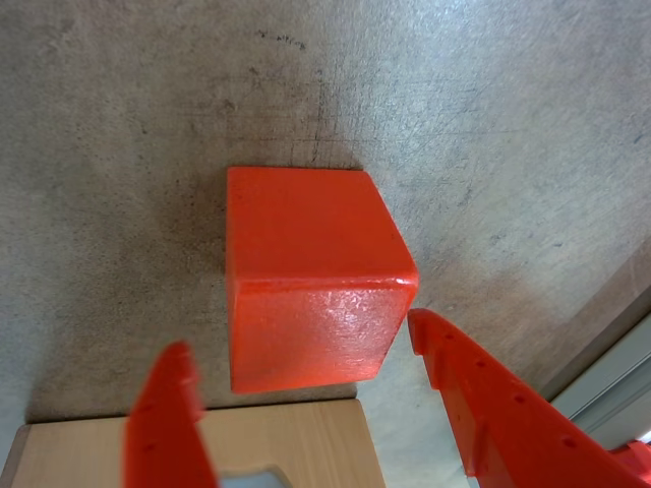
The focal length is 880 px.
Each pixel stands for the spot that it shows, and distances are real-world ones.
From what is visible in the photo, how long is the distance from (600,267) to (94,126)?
0.123 metres

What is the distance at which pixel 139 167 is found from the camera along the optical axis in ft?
0.489

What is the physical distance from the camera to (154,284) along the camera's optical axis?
172mm

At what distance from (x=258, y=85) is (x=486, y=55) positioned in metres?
0.039

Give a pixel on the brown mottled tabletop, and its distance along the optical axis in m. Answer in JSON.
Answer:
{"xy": [488, 122], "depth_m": 0.161}

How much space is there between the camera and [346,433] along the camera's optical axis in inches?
8.43

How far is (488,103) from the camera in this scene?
6.20 inches

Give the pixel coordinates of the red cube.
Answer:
[310, 276]

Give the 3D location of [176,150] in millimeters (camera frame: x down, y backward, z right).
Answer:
(-13, -148, -26)

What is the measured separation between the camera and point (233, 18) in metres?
0.133

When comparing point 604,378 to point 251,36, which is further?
point 604,378

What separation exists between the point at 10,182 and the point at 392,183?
0.068 metres

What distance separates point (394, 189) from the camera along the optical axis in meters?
0.168

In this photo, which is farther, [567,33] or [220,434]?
[220,434]

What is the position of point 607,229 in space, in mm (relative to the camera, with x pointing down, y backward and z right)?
(1, -195, 61)

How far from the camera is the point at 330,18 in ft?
0.447

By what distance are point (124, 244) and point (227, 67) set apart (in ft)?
0.141

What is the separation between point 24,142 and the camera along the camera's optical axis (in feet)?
0.457
